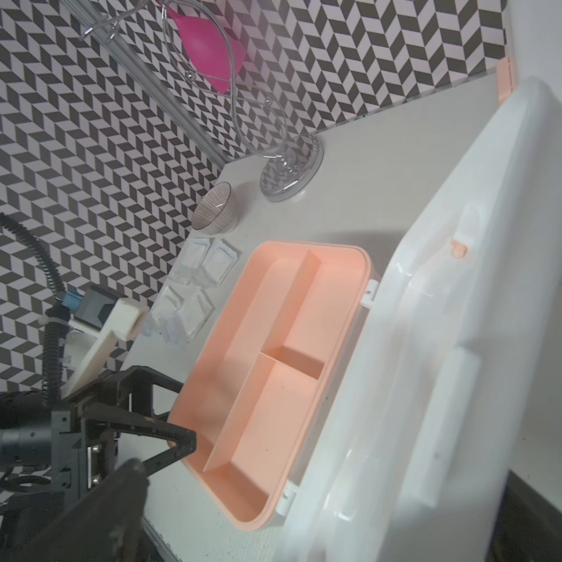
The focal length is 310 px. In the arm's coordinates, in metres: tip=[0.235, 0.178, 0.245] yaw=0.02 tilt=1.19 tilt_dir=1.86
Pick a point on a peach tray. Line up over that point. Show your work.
Peach tray: pixel (251, 395)
Going straight down, the gripper lands at: (445, 518)
Error right in the picture ≈ -0.130 m
Error up in the picture ≈ 0.090 m
Picture right, in the arm's axes = (cos(yaw), sin(yaw)) = (cos(0.02), sin(0.02)) = (1.000, 0.020)
Picture up, in the arm's axes = (-sin(yaw), cos(yaw)) = (-0.020, 1.000)
Move = error right × picture right + error up × picture up = -0.130 × (1.000, 0.020) + 0.090 × (-0.020, 1.000) = (-0.132, 0.087) m
Target = tip + move = (0.235, 0.178) + (-0.132, 0.087) = (0.103, 0.265) m
Distance to move = √((-0.132)² + 0.087²) = 0.158 m
Already lined up (within 0.02 m)? 0.158 ≥ 0.02, so no
